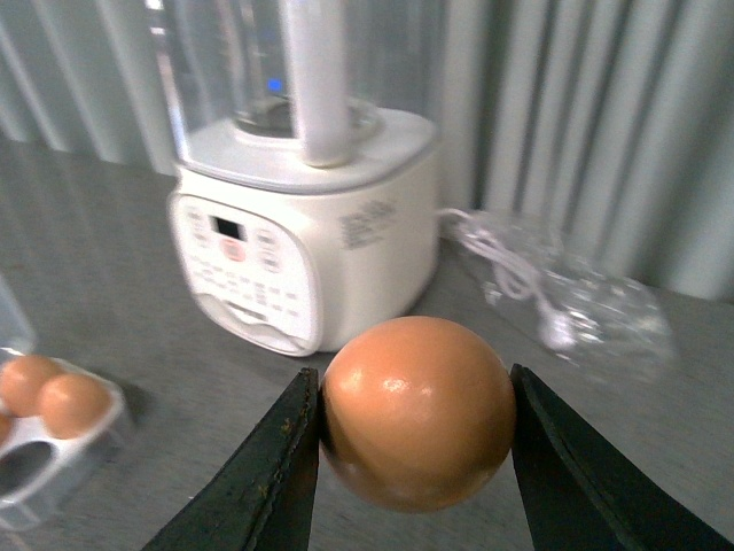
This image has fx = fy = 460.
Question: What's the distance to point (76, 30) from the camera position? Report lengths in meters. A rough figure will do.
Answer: 0.69

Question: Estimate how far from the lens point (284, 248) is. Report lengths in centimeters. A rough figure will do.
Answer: 32

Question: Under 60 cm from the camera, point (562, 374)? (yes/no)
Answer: Yes

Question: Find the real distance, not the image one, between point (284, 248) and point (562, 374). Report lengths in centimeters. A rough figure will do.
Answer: 26

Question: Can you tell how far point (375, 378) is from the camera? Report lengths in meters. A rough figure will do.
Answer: 0.09

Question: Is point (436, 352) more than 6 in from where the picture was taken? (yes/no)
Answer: No

